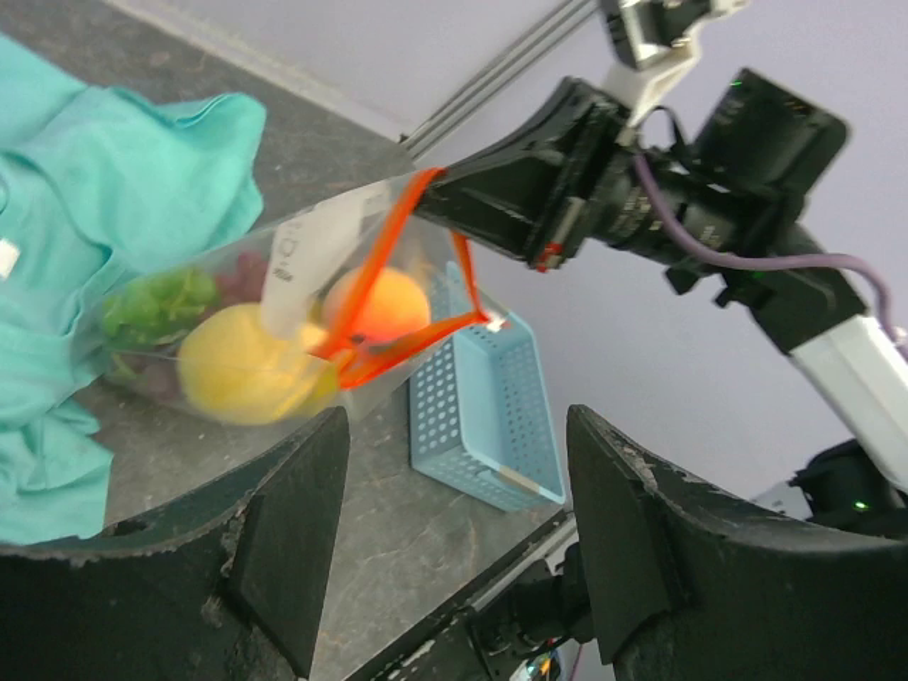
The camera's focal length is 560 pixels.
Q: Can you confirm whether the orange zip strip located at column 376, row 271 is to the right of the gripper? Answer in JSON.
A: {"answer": false}
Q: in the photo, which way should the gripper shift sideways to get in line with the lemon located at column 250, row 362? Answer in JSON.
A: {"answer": "left"}
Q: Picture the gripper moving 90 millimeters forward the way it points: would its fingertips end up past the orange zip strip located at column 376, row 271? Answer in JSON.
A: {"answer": false}
